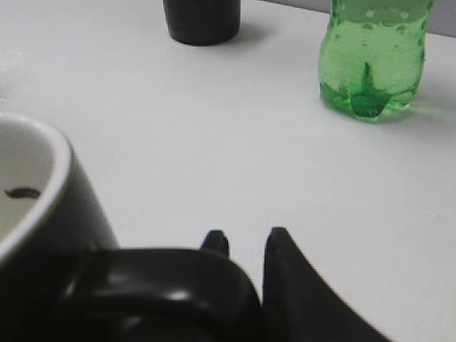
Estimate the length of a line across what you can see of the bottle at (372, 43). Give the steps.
Actual size ≈ 5.3 cm
Endpoints: (326, 35), (424, 52)
Size in pixels = √((424 − 326)² + (52 − 35)²) = 99 px
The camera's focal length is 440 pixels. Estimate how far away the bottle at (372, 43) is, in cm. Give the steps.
Depth = focal length × actual size ÷ size in pixels = 440 × 5.3 ÷ 99 = 23.6 cm
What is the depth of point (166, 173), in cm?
21.6
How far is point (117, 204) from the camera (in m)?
0.201
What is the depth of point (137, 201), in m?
0.202
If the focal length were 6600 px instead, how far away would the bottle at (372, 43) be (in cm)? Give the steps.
Depth = focal length × actual size ÷ size in pixels = 6600 × 5.3 ÷ 99 = 353.3 cm
